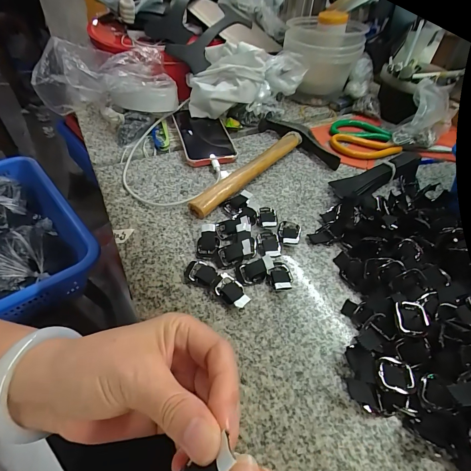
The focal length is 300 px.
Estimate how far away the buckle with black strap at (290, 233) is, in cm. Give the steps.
Edges: (289, 221), (289, 245)
Actual span ≈ 2.8 cm
Apparent span = 245 - 221 = 24 px
Depth = focal length · actual span / apparent span = 300 · 2.8 / 24 = 35.0 cm
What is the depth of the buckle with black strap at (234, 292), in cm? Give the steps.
Edges: (219, 275), (248, 302)
Actual span ≈ 3.9 cm
Apparent span = √((248 - 219)² + (302 - 275)²) = 40 px
Depth = focal length · actual span / apparent span = 300 · 3.9 / 40 = 29.2 cm
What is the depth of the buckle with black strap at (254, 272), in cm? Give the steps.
Edges: (236, 278), (274, 264)
Actual span ≈ 4.0 cm
Apparent span = √((274 - 236)² + (278 - 264)²) = 40 px
Depth = focal length · actual span / apparent span = 300 · 4.0 / 40 = 30.0 cm
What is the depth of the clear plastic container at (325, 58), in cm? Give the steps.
Edges: (283, 48), (364, 48)
Actual span ≈ 14.6 cm
Apparent span = 364 - 283 = 81 px
Depth = focal length · actual span / apparent span = 300 · 14.6 / 81 = 54.1 cm
